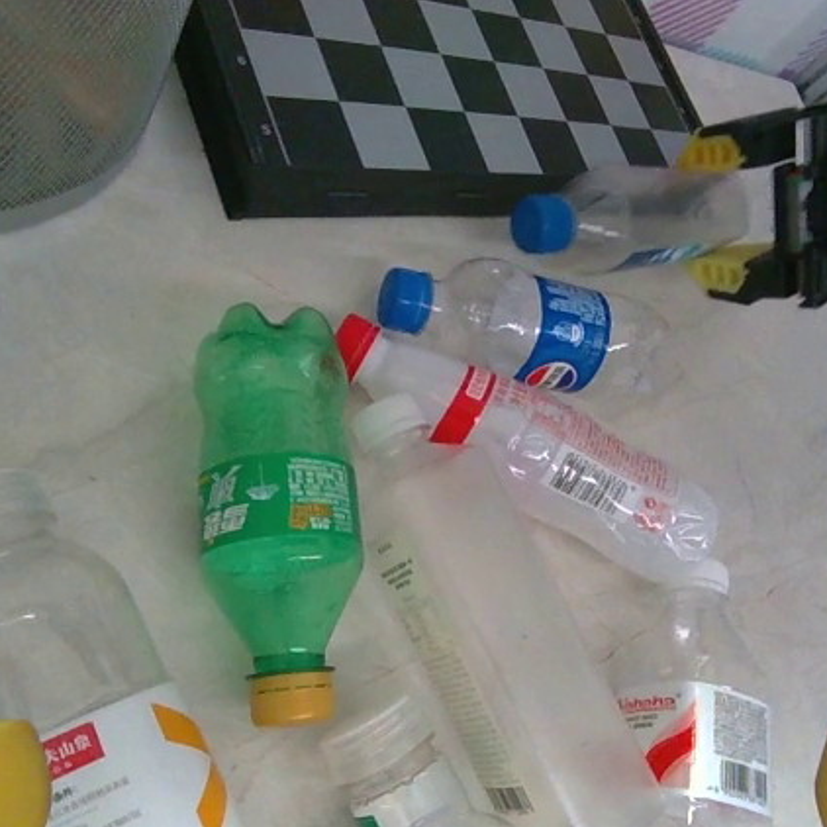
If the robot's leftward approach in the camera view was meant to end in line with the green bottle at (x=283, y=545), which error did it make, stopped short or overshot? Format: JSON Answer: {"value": "stopped short"}
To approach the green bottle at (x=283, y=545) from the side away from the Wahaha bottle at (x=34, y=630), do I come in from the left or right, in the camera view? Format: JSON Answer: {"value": "right"}
